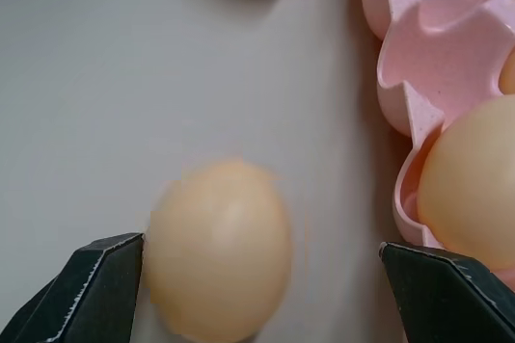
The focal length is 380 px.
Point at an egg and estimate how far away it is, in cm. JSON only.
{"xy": [218, 262], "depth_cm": 8.4}
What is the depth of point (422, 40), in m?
0.128
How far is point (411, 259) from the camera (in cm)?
8.8
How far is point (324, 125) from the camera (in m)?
0.138
